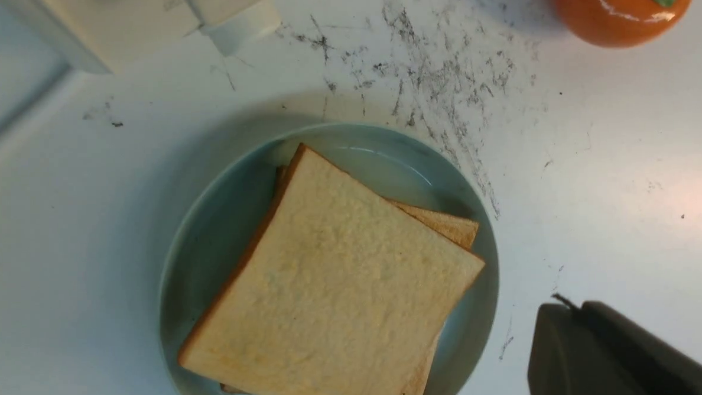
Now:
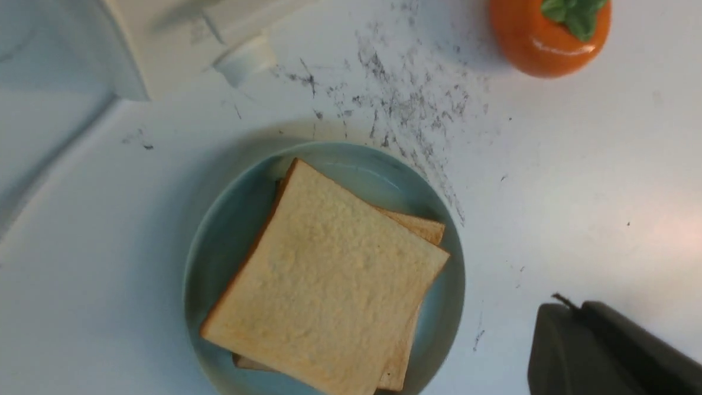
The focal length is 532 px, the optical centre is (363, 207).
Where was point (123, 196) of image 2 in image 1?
[86, 186]
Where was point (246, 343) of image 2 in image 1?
[238, 369]
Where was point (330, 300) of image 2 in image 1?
[340, 316]
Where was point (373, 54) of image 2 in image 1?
[400, 10]
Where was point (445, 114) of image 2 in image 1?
[484, 87]
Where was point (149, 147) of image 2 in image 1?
[119, 124]
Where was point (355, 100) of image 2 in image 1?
[376, 68]
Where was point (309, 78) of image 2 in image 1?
[321, 40]
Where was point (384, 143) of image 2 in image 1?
[410, 122]
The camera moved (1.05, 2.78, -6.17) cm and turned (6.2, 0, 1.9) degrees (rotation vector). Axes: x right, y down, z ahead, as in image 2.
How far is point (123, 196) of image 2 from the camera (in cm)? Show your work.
Same point in image 1: (86, 186)
Lens distortion: small
With the camera's turn undone = (86, 186) rotated by (-6.2, 0, -1.9) degrees = (86, 253)
Shift in y = 253 - 196 = 57 px
Pixels from centre = 253 - 207 = 46 px
Depth = (focal length * move down - pixels from centre * move ahead) / shift = (532 * 2.78 - 46 * (-6.17)) / 57 = (1478.96 - (-283.82)) / 57 = 1762.78 / 57 = 30.9 cm
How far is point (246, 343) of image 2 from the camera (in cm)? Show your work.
Same point in image 1: (238, 369)
Lens distortion: small
With the camera's turn undone = (238, 369) rotated by (-6.2, 0, -1.9) degrees = (240, 439)
Shift in y = 439 - 343 = 96 px
Pixels from centre = 439 - 207 = 232 px
Depth = (focal length * move down - pixels from centre * move ahead) / shift = (532 * 2.78 - 232 * (-6.17)) / 96 = (1478.96 - (-1431.44)) / 96 = 2910.4 / 96 = 30.3 cm
